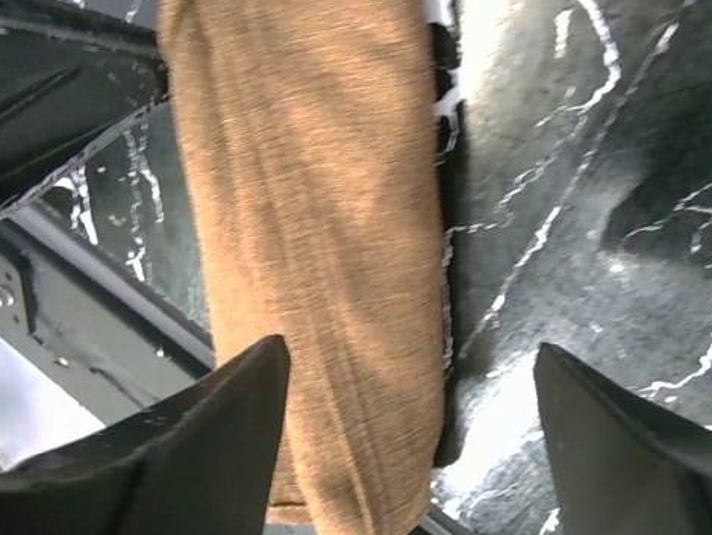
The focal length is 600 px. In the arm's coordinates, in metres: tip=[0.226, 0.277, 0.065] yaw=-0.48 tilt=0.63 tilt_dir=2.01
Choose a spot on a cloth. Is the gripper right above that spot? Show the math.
Cloth: pixel (296, 43)
Going straight down, the gripper lands at: (492, 265)
Gap right in the picture ≈ -0.050 m
Gap up in the picture ≈ 0.068 m
Picture right, in the arm's axes = (cos(yaw), sin(yaw)) = (cos(-0.48), sin(-0.48)) = (0.887, -0.462)
Picture up, in the arm's axes = (-sin(yaw), cos(yaw)) = (0.462, 0.887)
Move = gap right · picture right + gap up · picture up = -0.050 · (0.887, -0.462) + 0.068 · (0.462, 0.887) = (-0.013, 0.083) m
Goal = tip + move = (0.226, 0.277) + (-0.013, 0.083) = (0.213, 0.360) m
Distance to move = √((-0.013)² + 0.083²) = 0.084 m
Lined up (within 0.02 m)? 0.084 ≥ 0.02, so no
